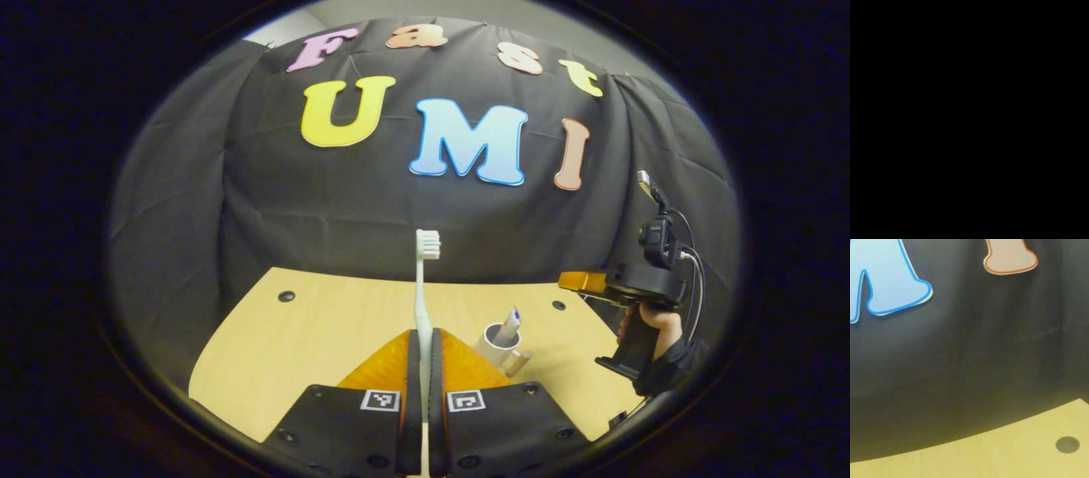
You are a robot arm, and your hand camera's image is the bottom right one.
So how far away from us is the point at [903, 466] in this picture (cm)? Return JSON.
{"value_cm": 45.1}
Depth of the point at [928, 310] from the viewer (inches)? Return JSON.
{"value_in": 18.6}
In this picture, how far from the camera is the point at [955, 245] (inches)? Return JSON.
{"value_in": 17.4}
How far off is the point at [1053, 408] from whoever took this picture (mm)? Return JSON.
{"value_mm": 636}
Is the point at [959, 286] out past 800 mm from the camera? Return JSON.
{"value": false}
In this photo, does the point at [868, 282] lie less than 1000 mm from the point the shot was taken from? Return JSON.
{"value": true}
